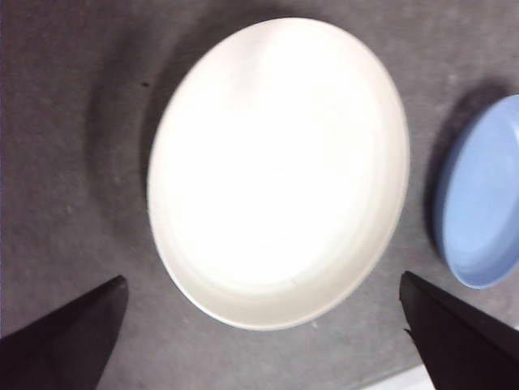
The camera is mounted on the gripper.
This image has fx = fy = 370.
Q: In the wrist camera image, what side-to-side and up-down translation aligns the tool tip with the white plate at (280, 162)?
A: Right: 0.009 meters and up: 0.002 meters
